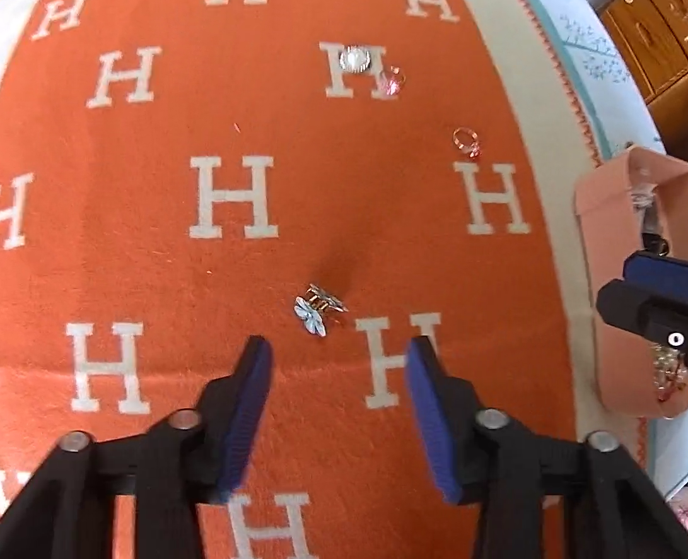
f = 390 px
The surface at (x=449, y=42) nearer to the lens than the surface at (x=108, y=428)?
no
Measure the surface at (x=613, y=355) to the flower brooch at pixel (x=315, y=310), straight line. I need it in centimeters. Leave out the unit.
18.0
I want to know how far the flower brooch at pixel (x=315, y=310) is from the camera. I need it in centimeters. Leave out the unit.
18.6
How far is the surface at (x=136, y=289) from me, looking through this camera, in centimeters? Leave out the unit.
17.8
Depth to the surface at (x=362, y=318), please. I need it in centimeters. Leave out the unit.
19.5
